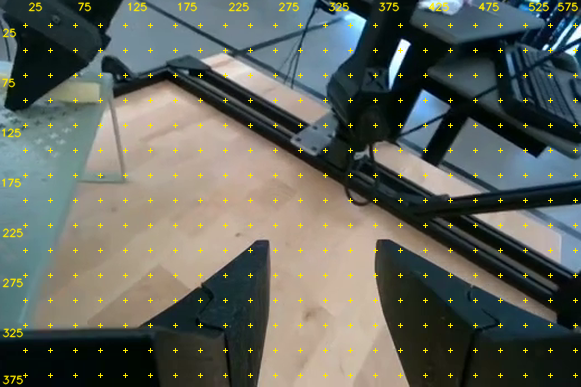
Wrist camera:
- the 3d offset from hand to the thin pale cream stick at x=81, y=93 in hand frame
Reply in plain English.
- 20.4 cm to the left, 2.5 cm up and 24.9 cm forward, gripper frame.
